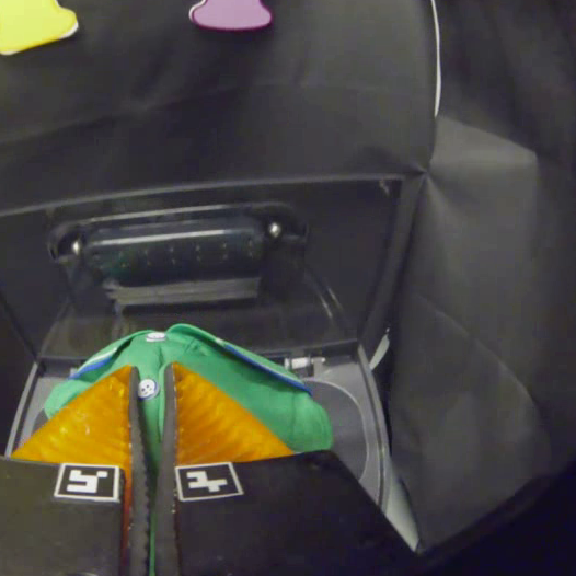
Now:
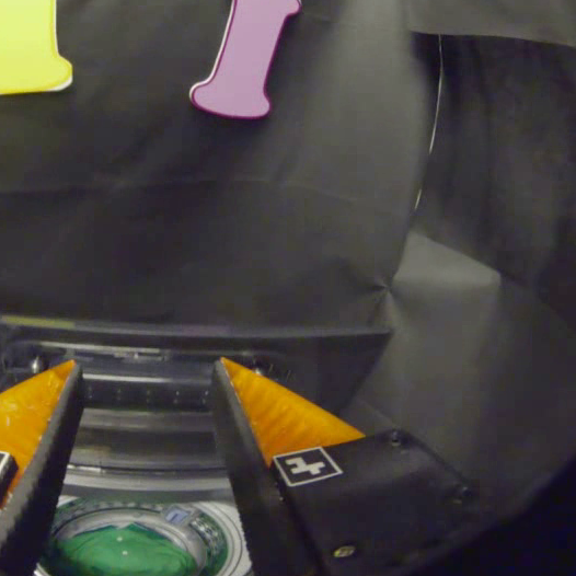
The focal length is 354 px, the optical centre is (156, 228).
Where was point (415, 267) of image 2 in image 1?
[449, 151]
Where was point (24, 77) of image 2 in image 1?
[35, 31]
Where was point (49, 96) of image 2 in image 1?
[63, 44]
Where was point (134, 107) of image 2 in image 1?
[142, 37]
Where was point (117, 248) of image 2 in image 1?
[160, 166]
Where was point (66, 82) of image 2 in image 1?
[74, 28]
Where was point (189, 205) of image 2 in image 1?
[218, 116]
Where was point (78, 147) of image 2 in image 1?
[101, 81]
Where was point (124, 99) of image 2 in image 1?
[131, 31]
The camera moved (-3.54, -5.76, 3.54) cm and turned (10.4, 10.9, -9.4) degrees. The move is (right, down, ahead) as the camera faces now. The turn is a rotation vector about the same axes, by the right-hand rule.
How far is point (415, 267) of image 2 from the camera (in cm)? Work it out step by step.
In image 1: (449, 151)
Lens distortion: too large to triangulate
Depth by eye ≈ 49.1 cm
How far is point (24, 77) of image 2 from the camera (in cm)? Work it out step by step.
In image 1: (35, 31)
Lens distortion: too large to triangulate
Depth by eye ≈ 43.4 cm
